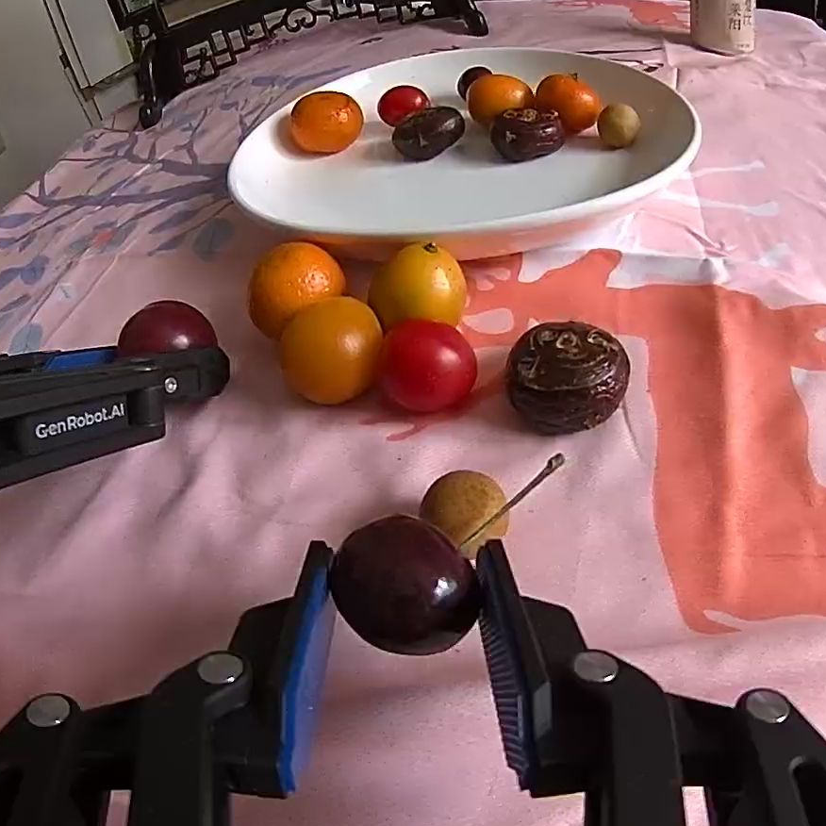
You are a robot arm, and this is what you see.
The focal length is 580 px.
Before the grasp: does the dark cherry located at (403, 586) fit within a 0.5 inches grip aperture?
No
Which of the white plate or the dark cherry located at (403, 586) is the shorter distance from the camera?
The dark cherry
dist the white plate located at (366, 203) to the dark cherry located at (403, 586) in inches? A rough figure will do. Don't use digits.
Nine inches
